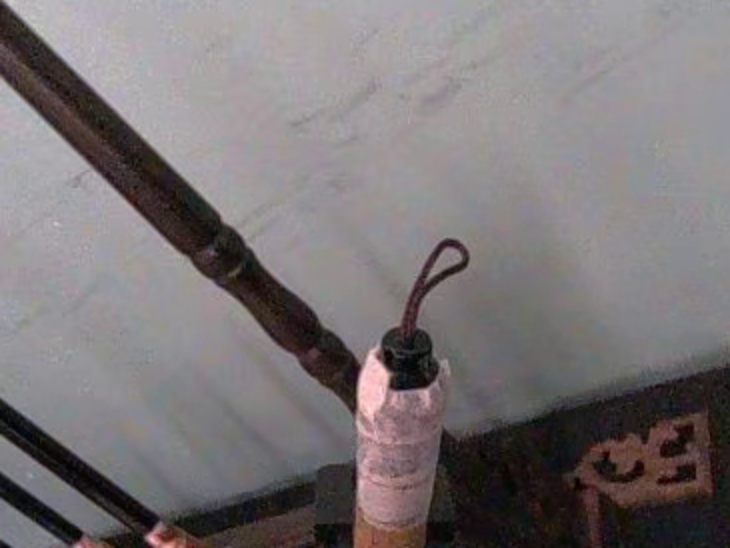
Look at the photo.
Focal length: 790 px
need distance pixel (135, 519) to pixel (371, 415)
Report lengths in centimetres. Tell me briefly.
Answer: Going straight from pixel (135, 519) to pixel (371, 415) covers 16.6 cm.
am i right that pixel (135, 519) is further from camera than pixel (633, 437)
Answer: no
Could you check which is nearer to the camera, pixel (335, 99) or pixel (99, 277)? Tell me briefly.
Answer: In the comparison between pixel (335, 99) and pixel (99, 277), the closer to the camera is pixel (335, 99).
